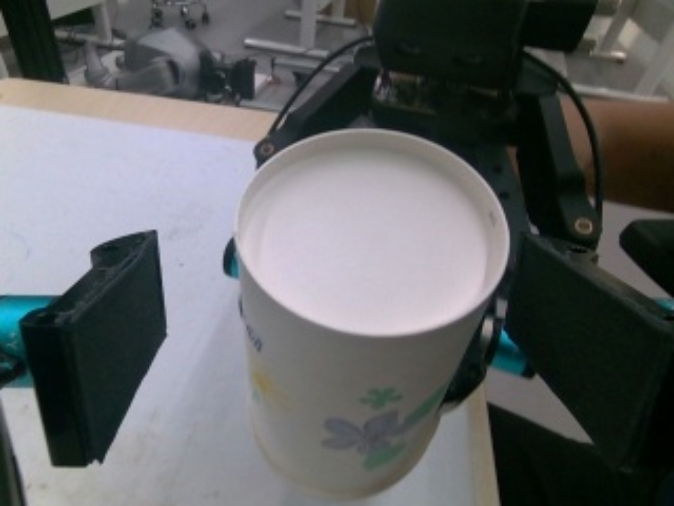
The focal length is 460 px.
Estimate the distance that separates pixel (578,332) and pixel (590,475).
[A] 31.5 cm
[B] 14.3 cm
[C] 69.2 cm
[A] 31.5 cm
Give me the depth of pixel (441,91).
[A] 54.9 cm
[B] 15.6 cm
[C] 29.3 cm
[B] 15.6 cm
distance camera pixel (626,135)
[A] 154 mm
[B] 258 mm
[B] 258 mm
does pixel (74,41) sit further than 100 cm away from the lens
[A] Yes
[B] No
[A] Yes
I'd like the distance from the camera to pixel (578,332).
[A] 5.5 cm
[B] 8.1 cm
[B] 8.1 cm
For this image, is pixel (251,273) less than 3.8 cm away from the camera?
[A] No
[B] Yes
[A] No
